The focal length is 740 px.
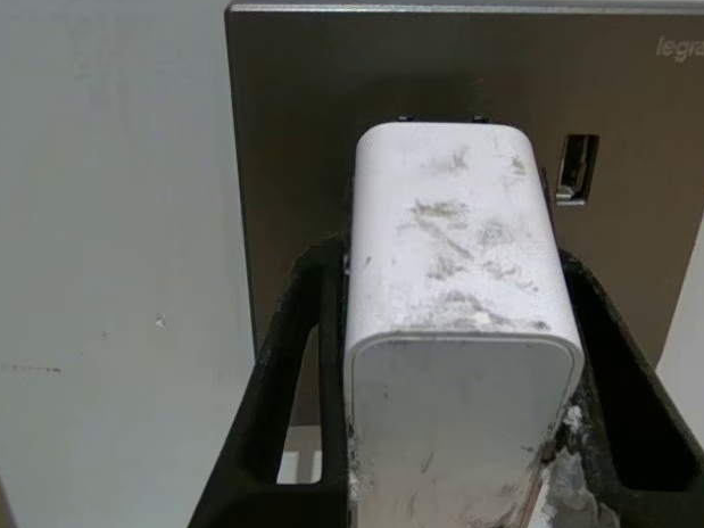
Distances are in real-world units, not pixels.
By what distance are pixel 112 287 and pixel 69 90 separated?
41 mm

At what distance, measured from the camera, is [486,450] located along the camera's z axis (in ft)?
0.334

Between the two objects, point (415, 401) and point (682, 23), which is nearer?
point (415, 401)

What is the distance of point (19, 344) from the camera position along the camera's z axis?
16.0 centimetres

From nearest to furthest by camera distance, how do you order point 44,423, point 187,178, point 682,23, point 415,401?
1. point 415,401
2. point 682,23
3. point 187,178
4. point 44,423

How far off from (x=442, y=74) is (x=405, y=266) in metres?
0.041

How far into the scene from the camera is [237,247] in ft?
0.487

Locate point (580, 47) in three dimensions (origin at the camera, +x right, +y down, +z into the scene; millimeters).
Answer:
(38, -35, 121)

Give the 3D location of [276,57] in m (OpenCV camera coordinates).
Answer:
(-0.012, -0.033, 0.121)

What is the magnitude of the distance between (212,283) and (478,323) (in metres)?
0.077

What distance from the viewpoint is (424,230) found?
0.340ft

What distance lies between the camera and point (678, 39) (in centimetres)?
12.0

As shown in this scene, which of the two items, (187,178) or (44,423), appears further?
(44,423)

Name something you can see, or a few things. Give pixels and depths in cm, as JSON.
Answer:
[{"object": "grey wall socket", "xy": [669, 138], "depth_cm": 12.9}, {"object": "white adapter", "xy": [455, 330], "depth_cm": 9.0}]

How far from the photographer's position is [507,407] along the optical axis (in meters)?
0.097

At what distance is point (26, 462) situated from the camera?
7.04 inches

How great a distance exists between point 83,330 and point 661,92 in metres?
0.123

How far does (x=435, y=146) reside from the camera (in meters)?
0.119
